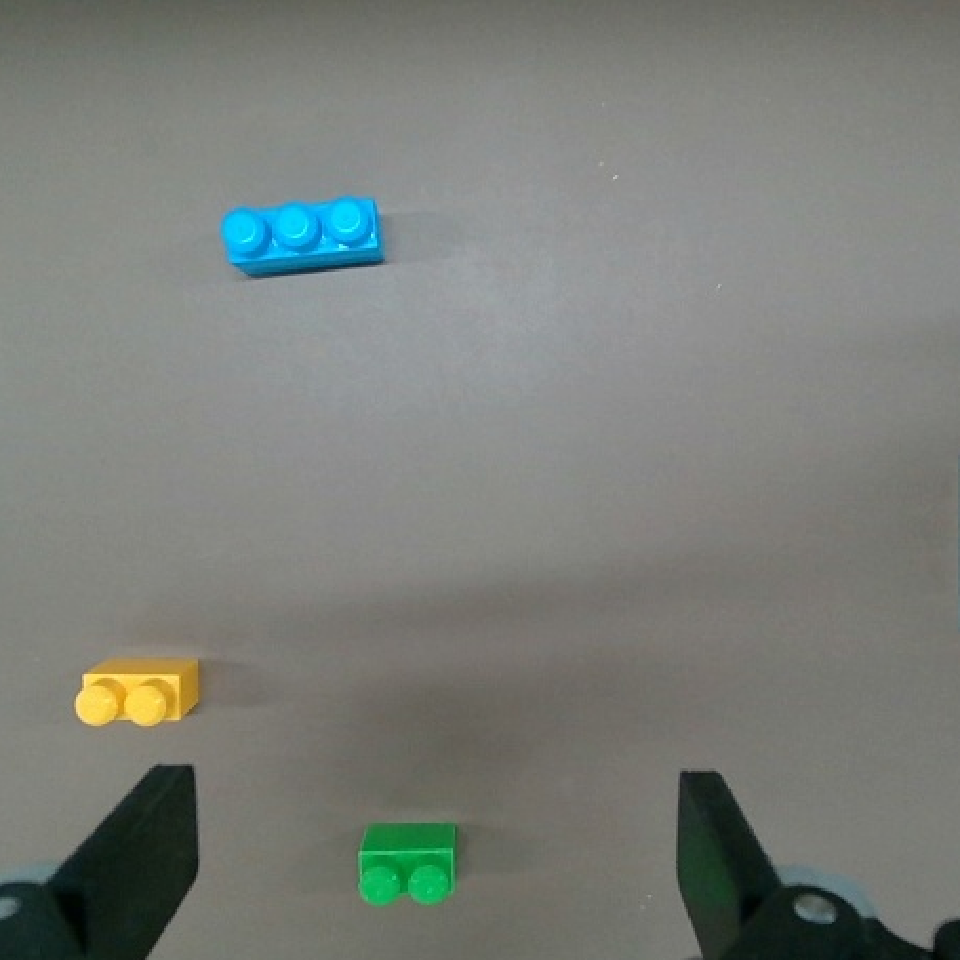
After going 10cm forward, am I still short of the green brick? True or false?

true

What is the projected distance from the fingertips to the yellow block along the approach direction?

About 33.8cm along the axis.

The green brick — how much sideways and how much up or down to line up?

Move the gripper 4.5cm left and 22.2cm down.

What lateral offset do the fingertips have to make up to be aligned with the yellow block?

I'd say 21.1cm left.

